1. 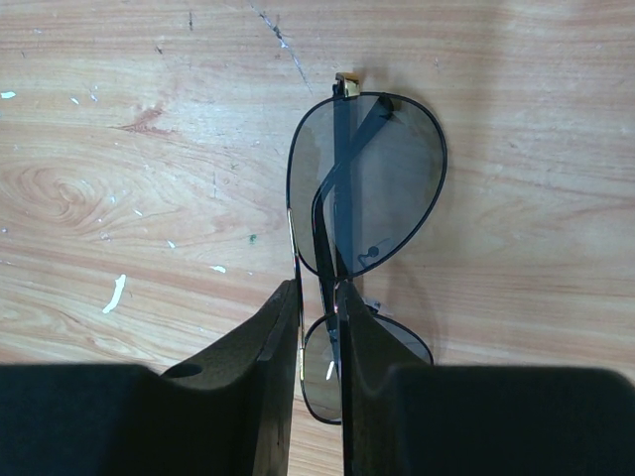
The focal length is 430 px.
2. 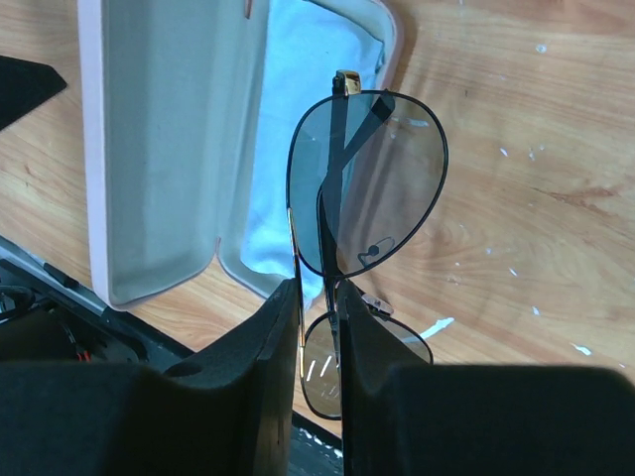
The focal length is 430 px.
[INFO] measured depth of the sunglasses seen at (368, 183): 150 millimeters
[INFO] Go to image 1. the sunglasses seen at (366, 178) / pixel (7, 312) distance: 249 millimeters
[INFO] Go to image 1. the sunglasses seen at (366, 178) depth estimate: 152 millimeters
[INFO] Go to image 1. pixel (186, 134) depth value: 177 millimeters
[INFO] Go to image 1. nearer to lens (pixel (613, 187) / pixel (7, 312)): pixel (613, 187)
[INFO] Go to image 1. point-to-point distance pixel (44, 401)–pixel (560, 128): 146 millimeters
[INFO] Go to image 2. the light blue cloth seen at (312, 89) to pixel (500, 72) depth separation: 32 millimeters
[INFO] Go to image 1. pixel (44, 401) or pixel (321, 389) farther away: pixel (321, 389)
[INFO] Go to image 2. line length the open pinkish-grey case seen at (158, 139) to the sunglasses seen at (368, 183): 107 millimeters
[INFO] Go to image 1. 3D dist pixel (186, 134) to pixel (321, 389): 131 millimeters
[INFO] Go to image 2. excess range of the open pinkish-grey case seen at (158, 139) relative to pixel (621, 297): 30 millimeters
